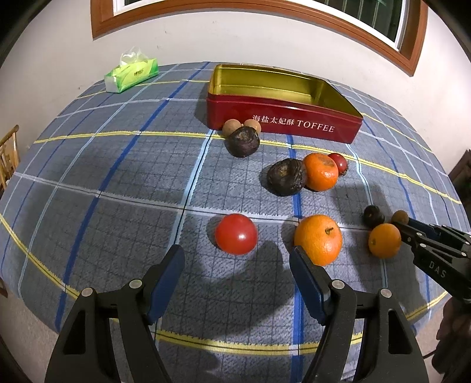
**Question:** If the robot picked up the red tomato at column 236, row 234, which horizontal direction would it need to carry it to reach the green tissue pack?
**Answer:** left

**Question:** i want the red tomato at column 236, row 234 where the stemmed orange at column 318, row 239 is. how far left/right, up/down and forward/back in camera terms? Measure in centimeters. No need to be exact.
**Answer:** 6 cm right / 0 cm down / 0 cm back

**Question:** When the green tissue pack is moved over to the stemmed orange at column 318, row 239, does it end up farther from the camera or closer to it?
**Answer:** closer

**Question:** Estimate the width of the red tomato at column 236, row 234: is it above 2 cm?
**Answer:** yes

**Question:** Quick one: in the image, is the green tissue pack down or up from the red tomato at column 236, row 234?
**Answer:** up

